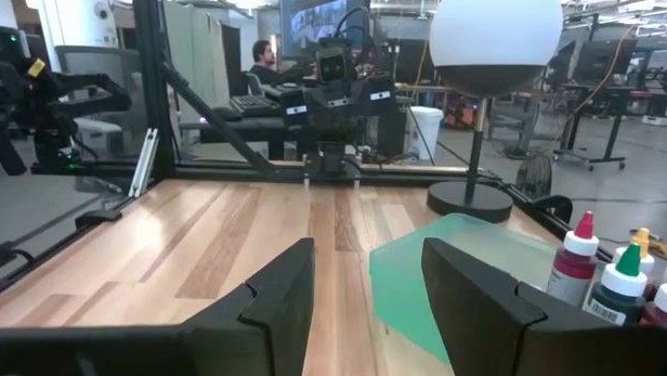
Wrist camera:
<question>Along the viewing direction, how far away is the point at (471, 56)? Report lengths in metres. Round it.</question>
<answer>Looks like 0.54 metres.</answer>
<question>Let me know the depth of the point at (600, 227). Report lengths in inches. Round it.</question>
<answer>That's 103 inches.</answer>
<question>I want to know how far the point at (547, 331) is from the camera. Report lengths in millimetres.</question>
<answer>54 millimetres from the camera.</answer>
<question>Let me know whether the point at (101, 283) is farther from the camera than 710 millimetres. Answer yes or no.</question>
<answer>no</answer>
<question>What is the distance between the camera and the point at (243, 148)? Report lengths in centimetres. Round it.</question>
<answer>The depth is 74 centimetres.</answer>
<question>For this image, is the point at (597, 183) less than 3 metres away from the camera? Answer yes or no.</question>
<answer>no</answer>
